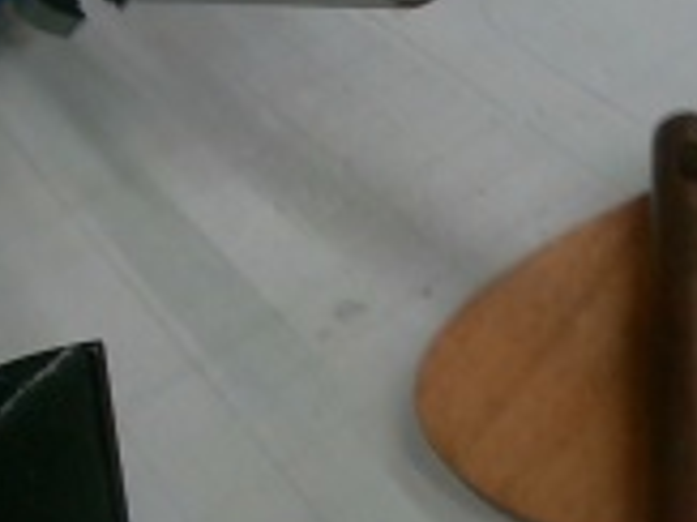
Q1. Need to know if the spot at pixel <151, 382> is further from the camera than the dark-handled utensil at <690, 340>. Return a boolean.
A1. True

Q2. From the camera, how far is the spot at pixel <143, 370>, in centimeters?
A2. Roughly 24.6 cm from the viewpoint.

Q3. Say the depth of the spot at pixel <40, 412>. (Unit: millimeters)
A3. The camera is 80 mm from the spot at pixel <40, 412>.

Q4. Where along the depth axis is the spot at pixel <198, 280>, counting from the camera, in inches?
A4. 10.4 in or so.

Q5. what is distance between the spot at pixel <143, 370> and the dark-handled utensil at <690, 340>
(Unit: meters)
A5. That's roughly 0.137 m.

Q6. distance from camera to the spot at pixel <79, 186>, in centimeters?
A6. Its depth is about 30.1 cm.

